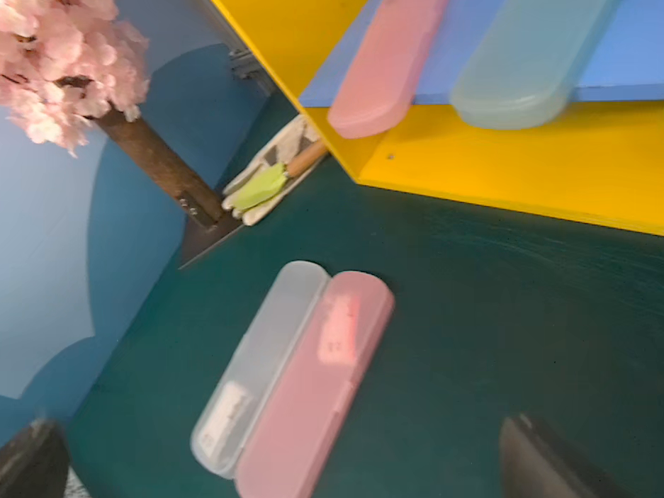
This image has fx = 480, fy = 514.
line length the half-hidden pale blue case seen at x=556, y=10 to the point at x=416, y=402 (cm)	29.5
depth reading for the point at x=416, y=402 (cm)	42.0
distance the point at x=534, y=270 to the point at x=1, y=242 (cm)	68.0
line length the point at x=447, y=334 to the point at x=375, y=17 (cm)	29.8
the point at x=223, y=358/the half-hidden pale blue case seen at x=556, y=10 farther from lens	point at x=223, y=358
3D dist the point at x=223, y=358 to the point at x=377, y=317 (cm)	21.5
depth of the point at x=377, y=317 (cm)	46.9
camera depth of the point at x=447, y=334 (cm)	43.7
